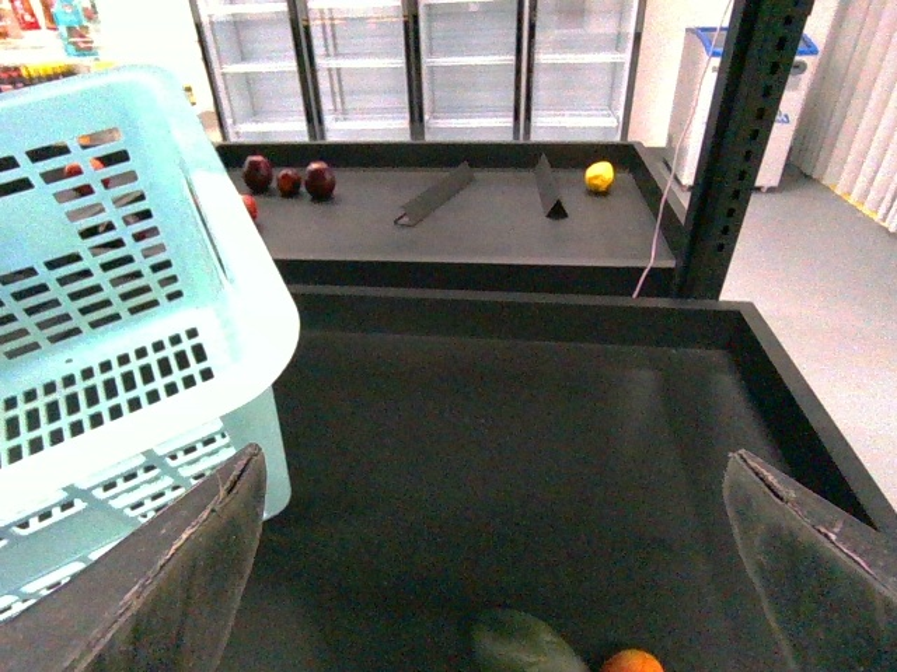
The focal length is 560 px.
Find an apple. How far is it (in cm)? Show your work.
Pixel: (257, 167)
Opposite edges: (257, 156), (257, 192)
Size in pixels = 192 − 156 = 36 px
True size ≈ 8.9 cm
Depth = focal length × true size ÷ size in pixels = 560 × 8.9 ÷ 36 = 138.4 cm
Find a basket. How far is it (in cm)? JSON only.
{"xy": [150, 321], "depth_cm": 43.8}
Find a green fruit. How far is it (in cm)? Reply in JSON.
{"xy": [512, 643], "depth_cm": 43.2}
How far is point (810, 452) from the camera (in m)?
0.586
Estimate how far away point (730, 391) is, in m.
0.755
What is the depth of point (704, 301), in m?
0.815
